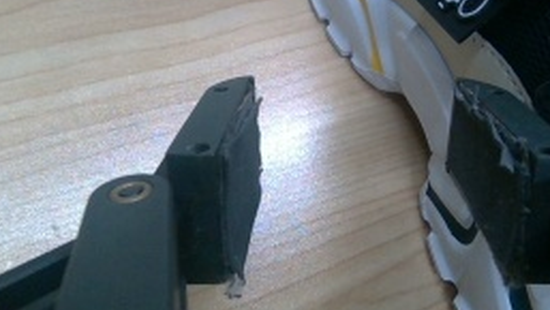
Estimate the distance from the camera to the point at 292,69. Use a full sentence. The camera is separated from the point at 292,69 by 147 mm.
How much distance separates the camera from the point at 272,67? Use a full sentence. The scene depth at the point at 272,67 is 145 mm.
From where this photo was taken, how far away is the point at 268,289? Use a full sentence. The point at 268,289 appears at a camera distance of 119 mm.
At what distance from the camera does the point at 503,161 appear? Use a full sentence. The point at 503,161 appears at a camera distance of 74 mm.
